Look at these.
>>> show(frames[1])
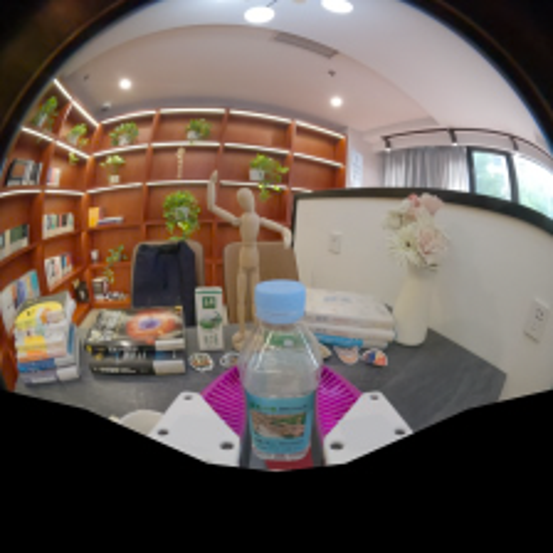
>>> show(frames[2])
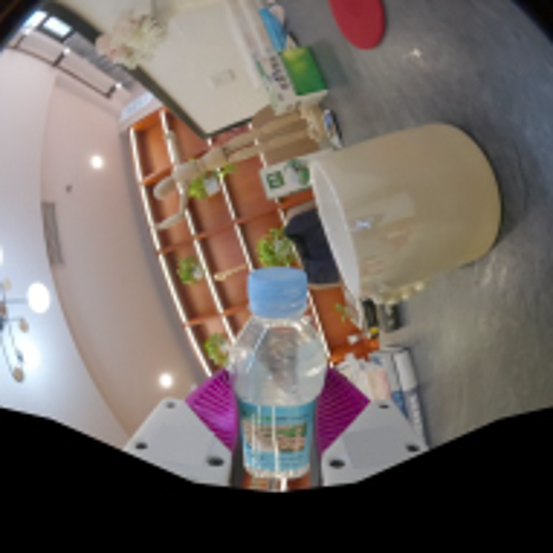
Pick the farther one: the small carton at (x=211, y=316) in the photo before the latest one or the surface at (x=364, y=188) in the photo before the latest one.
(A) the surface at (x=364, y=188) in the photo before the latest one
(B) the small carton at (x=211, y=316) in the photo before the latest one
(A) the surface at (x=364, y=188) in the photo before the latest one
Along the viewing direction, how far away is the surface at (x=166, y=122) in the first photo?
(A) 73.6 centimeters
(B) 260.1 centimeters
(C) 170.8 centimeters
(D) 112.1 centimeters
(C) 170.8 centimeters
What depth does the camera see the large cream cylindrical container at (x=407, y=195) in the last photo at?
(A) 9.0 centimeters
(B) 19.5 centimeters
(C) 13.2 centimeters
(A) 9.0 centimeters
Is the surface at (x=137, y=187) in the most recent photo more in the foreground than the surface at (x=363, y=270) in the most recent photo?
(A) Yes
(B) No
(B) No
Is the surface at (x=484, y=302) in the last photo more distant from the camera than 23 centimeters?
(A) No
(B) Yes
(A) No
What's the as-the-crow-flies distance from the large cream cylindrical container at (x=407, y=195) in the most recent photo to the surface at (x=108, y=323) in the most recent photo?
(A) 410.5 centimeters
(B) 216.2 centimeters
(B) 216.2 centimeters
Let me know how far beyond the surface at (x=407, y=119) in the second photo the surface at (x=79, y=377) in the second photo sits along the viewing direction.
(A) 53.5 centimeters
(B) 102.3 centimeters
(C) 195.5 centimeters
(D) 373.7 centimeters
(B) 102.3 centimeters
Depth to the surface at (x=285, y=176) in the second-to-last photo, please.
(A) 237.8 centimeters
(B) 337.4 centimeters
(A) 237.8 centimeters
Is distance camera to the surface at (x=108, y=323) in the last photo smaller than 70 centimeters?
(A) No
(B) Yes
(A) No
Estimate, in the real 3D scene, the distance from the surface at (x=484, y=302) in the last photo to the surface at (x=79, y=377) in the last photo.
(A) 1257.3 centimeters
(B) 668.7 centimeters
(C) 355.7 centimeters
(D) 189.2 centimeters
(D) 189.2 centimeters
